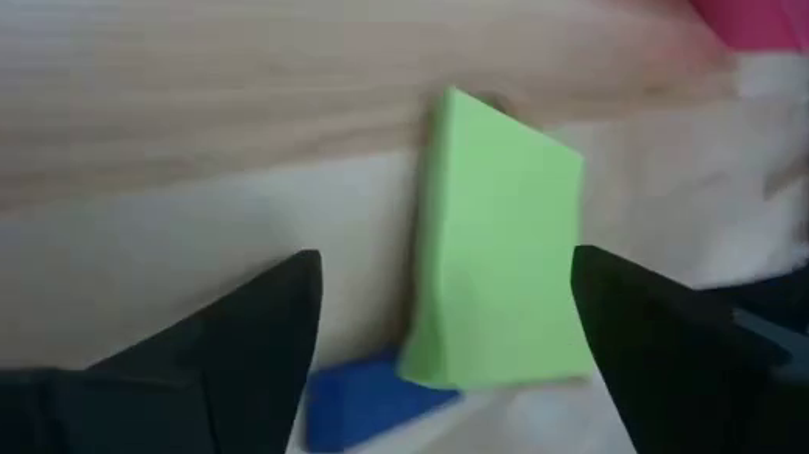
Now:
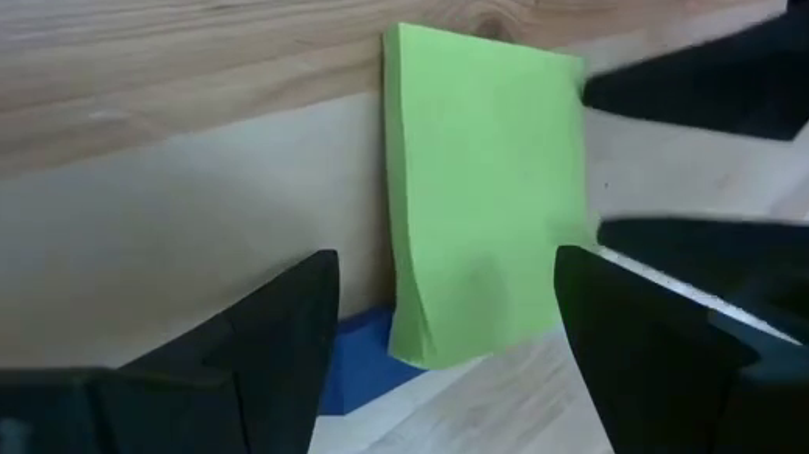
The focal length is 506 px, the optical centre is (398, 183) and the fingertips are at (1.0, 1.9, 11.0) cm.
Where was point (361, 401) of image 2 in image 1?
[360, 437]
